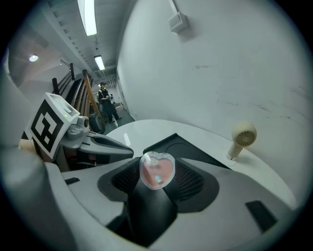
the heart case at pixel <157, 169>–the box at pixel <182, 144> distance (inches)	5.8
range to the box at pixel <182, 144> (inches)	9.0
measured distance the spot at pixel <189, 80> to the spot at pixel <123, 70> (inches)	80.2
